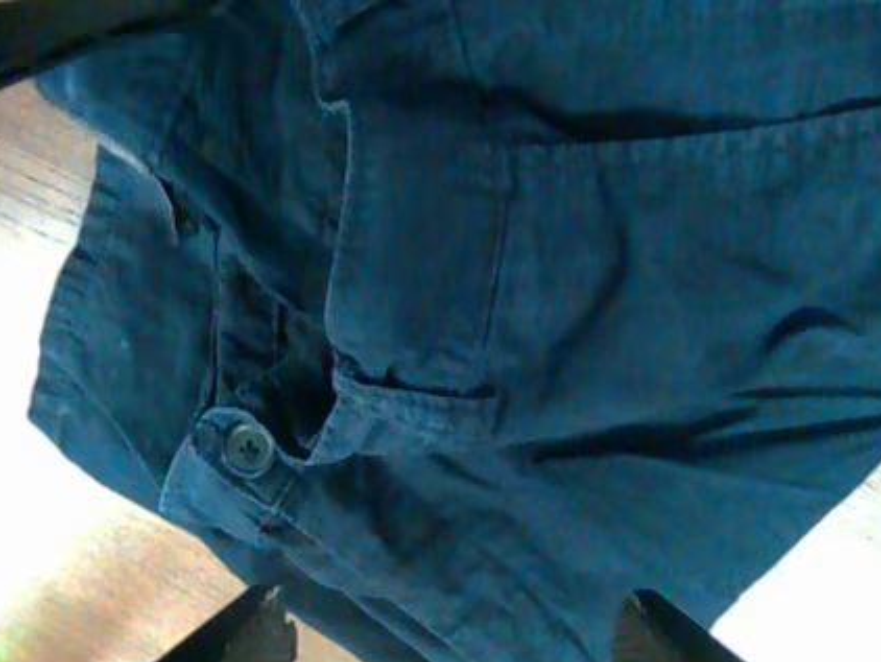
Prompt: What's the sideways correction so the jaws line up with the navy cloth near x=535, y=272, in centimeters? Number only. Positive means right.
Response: 2

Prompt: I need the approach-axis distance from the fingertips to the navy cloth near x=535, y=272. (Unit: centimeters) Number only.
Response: 9

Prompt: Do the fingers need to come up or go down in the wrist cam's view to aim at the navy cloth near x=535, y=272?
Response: up

